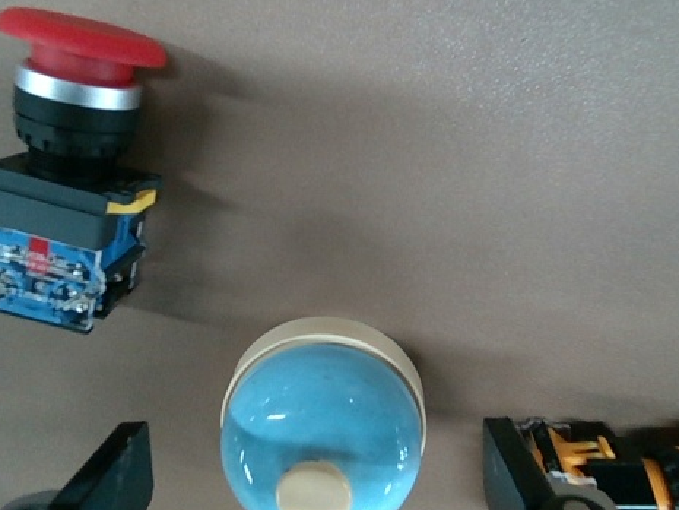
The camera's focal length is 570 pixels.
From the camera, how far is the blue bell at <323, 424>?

Around 15.1 cm.

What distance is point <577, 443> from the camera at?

It's 17.4 cm away.

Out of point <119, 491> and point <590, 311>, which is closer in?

I'd say point <119, 491>.

